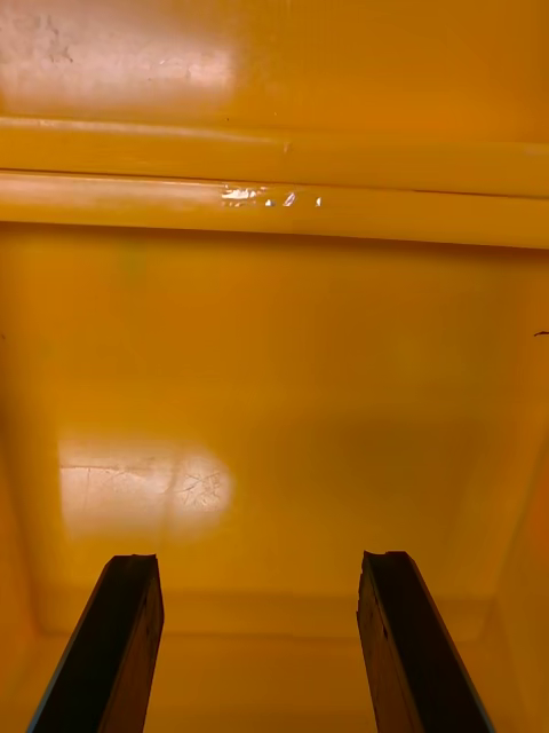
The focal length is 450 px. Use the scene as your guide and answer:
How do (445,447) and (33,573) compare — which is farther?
(33,573)

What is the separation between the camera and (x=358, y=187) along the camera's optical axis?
0.14 metres

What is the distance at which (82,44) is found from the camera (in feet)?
0.58

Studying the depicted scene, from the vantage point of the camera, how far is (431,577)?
0.926 feet

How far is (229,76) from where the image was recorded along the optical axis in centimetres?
18.2

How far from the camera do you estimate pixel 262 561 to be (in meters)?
0.28

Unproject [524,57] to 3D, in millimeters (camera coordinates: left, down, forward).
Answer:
(-106, -121, 181)

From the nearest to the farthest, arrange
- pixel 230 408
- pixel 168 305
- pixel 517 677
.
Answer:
pixel 168 305, pixel 230 408, pixel 517 677

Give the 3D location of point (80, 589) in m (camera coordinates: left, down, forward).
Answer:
(0.116, 0.148, 0.282)

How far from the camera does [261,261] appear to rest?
8.23 inches

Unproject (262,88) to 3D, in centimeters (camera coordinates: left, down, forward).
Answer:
(0.0, -11.0, 18.4)

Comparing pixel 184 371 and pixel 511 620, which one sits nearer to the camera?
pixel 184 371

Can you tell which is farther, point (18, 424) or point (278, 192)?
point (18, 424)

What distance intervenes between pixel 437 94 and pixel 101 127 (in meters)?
0.14

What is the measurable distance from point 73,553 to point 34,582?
0.119 ft

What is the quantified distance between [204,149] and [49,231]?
4.13 inches

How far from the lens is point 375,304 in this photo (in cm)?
21.7

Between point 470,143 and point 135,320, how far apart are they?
0.16 m

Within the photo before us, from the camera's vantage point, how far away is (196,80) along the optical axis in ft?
0.60

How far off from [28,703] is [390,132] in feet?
1.20

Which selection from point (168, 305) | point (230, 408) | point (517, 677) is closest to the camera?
point (168, 305)

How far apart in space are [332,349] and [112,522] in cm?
16.4

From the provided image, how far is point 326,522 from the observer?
0.27 m
